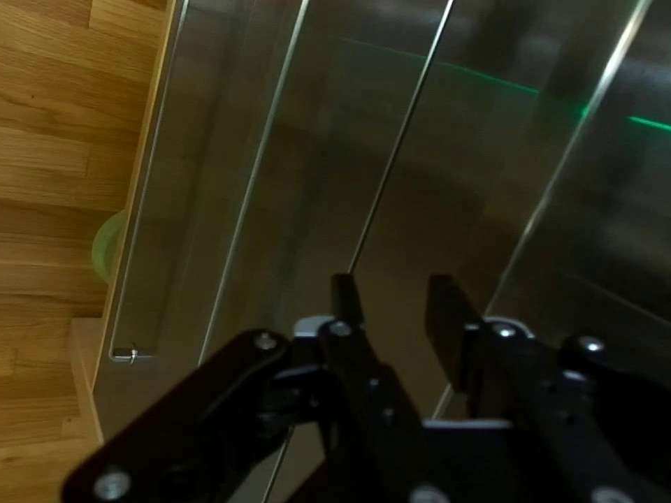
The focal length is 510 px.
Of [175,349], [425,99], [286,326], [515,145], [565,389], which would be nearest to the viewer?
[565,389]

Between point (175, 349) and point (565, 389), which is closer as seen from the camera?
point (565, 389)

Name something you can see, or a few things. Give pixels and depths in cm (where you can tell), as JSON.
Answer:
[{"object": "handle bracket", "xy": [131, 355], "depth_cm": 58.9}, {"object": "bright rail", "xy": [537, 214]}]

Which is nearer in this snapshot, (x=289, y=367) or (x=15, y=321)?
(x=289, y=367)

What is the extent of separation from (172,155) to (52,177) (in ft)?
1.301

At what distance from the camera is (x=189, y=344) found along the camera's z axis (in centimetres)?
46.8

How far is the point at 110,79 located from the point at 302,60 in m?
0.588

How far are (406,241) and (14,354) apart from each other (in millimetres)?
907

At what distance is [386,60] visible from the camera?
0.274m

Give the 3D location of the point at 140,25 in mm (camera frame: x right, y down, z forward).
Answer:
(-304, -353, 782)

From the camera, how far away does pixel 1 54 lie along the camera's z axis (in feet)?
2.289

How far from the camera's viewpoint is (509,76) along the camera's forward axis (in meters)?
0.212

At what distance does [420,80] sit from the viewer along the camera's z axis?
254 millimetres

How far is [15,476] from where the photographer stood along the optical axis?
3.277ft

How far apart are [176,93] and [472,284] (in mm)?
411

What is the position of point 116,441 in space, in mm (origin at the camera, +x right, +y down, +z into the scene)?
(-38, 33, 86)

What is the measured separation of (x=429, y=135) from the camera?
24.6cm

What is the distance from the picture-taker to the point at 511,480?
8.5cm
